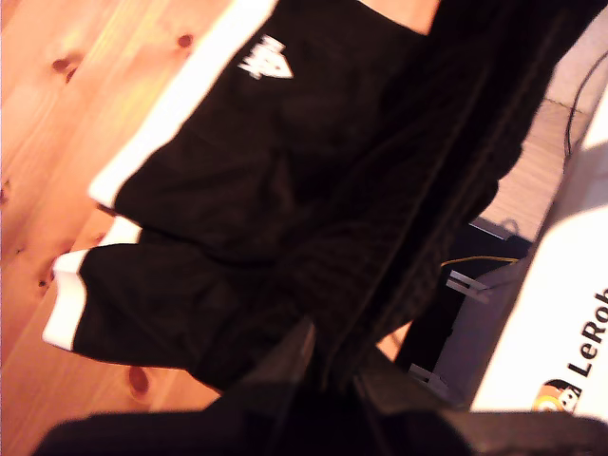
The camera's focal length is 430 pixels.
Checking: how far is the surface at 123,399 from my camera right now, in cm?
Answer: In camera coordinates, the surface at 123,399 has a depth of 40.3 centimetres.
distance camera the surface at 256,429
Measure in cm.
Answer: Along the camera's viewing axis, the surface at 256,429 is 6.3 centimetres out.
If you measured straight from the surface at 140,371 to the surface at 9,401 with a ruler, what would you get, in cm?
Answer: The surface at 140,371 and the surface at 9,401 are 12.8 centimetres apart.
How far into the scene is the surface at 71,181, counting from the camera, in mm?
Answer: Seen from the camera, the surface at 71,181 lies at a depth of 434 millimetres.
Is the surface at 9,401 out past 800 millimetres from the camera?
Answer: No
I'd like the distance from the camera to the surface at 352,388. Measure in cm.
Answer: Along the camera's viewing axis, the surface at 352,388 is 9.5 centimetres out.
